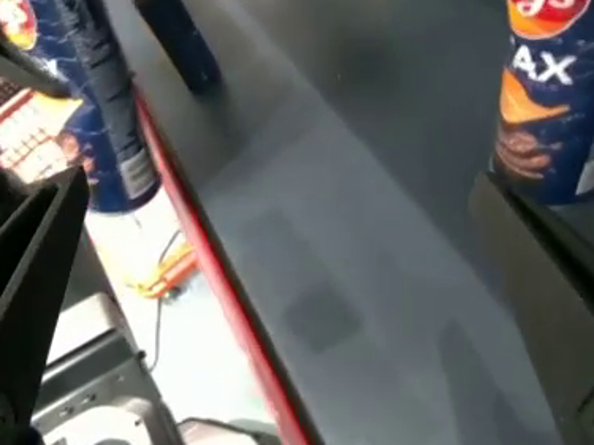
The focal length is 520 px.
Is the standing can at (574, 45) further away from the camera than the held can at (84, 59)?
no

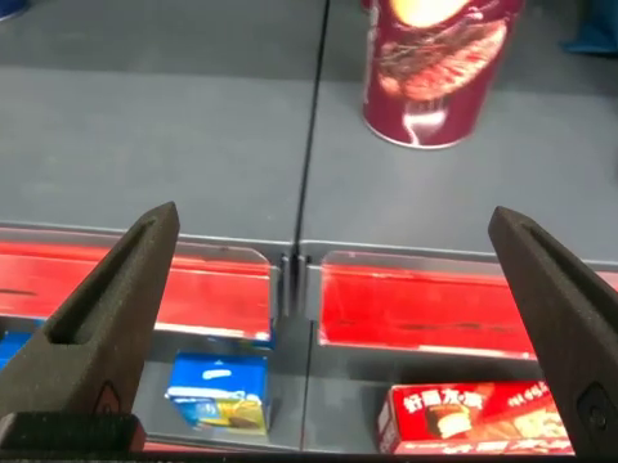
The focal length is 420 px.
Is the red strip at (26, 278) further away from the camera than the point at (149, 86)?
no

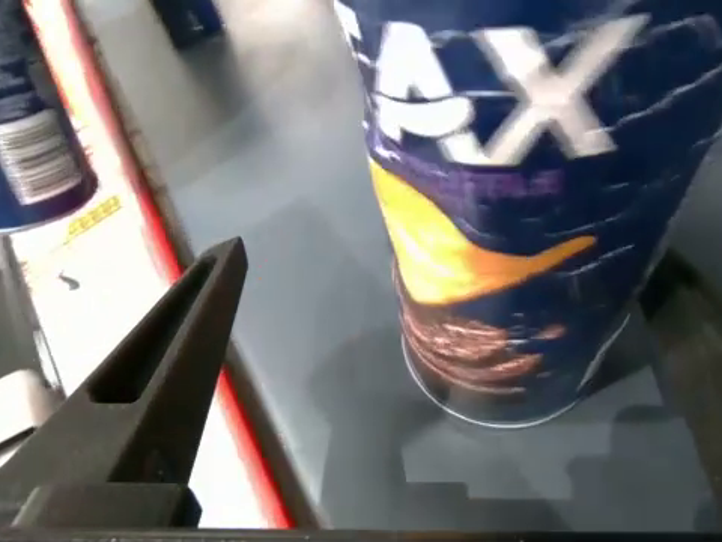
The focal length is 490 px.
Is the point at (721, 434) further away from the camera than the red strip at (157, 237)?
no

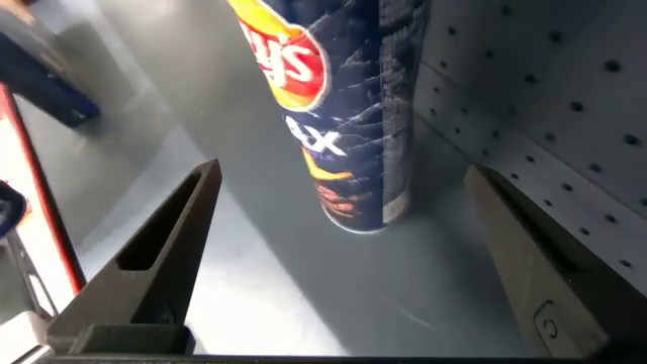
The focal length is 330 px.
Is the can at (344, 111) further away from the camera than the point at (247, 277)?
no

